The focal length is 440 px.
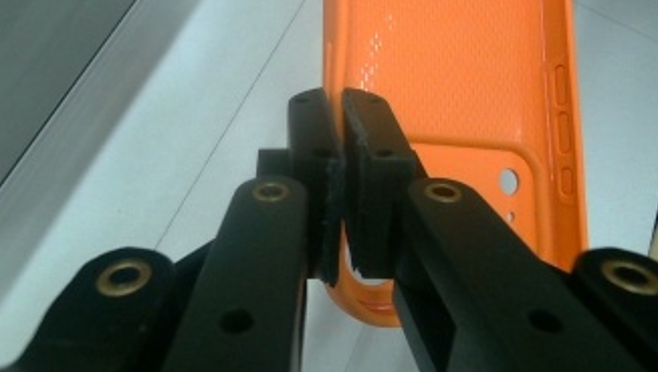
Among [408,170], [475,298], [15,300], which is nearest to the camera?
[475,298]

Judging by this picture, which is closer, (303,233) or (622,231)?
(303,233)

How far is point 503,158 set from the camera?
16.8 cm

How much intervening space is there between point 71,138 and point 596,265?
196mm

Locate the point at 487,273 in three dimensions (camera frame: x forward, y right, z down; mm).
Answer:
(64, 22, 12)

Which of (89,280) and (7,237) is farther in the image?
(7,237)

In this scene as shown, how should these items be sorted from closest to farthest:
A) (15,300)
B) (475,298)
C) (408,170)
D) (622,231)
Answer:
(475,298), (408,170), (15,300), (622,231)

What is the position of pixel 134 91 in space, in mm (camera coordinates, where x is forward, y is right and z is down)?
(195, -90, -43)

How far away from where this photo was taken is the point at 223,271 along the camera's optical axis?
0.06m

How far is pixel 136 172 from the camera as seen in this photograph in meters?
0.19

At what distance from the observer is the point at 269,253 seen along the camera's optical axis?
0.219 feet

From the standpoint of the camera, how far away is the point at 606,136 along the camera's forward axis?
230 millimetres

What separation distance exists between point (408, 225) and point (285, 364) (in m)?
0.04

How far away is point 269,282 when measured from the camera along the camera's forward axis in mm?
61

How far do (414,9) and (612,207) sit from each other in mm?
140

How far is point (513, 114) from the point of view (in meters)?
0.17

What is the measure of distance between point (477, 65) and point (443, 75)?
15mm

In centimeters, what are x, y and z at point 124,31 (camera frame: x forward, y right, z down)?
(20.1, -9.8, -7.4)

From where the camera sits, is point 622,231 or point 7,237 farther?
point 622,231

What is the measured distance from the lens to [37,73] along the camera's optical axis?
0.19 meters

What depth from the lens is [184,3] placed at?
0.688ft

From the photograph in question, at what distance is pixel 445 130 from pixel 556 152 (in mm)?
44

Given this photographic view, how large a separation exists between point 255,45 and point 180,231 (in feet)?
0.32
